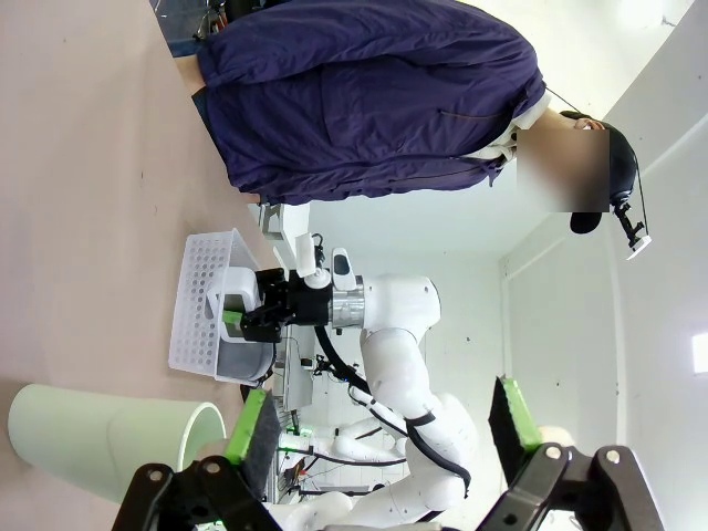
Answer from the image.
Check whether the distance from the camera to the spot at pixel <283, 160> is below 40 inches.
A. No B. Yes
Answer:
B. Yes
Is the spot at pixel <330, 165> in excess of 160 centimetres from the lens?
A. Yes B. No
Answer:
B. No
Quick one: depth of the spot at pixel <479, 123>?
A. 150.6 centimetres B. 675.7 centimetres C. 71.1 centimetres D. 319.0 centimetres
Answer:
C. 71.1 centimetres
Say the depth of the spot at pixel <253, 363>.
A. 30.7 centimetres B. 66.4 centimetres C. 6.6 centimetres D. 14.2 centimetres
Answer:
B. 66.4 centimetres
